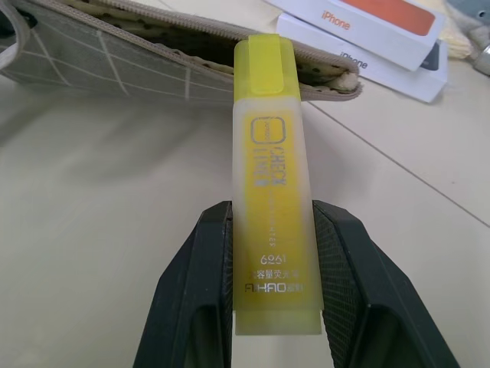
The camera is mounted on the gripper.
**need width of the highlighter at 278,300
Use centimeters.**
The highlighter at 278,300: about 2.3 centimeters.

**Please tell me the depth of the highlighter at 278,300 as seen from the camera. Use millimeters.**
Roughly 79 millimeters.

